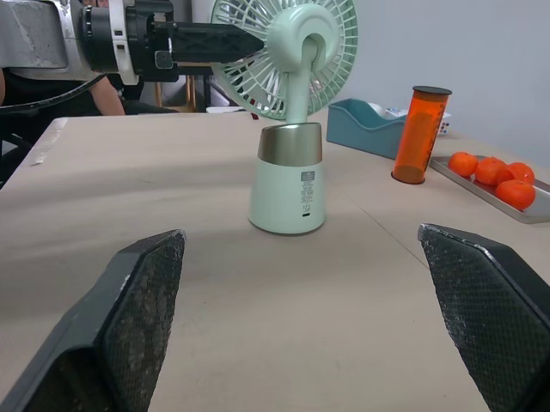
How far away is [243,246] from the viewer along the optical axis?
302 mm

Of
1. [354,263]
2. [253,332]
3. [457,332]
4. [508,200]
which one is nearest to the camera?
[457,332]

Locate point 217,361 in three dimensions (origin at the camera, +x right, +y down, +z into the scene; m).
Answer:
(-0.034, 0.089, 0.198)

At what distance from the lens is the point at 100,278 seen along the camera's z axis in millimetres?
67

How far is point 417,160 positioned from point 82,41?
39.7 centimetres

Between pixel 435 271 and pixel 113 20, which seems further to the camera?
pixel 113 20

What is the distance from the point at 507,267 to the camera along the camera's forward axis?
68 mm

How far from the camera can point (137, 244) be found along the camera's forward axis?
0.081 metres

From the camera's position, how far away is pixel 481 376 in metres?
0.073

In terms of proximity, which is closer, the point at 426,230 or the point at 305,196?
the point at 426,230

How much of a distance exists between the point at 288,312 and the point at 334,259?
0.078 m

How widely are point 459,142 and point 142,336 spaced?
2.258ft

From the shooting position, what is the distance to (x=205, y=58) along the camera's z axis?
0.841 ft

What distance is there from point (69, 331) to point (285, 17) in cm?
26.6

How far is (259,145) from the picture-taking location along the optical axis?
32.5 cm

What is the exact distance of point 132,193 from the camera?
38.2 centimetres

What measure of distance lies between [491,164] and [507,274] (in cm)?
47.7

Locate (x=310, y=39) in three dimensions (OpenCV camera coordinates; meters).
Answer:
(0.028, -0.138, 0.268)

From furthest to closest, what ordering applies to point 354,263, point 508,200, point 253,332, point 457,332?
point 508,200
point 354,263
point 253,332
point 457,332

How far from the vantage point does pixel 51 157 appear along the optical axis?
1.521ft

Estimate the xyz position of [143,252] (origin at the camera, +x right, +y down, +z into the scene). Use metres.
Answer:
(-0.029, 0.009, 0.074)

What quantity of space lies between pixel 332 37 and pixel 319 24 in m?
0.016

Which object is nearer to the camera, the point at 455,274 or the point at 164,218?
the point at 455,274
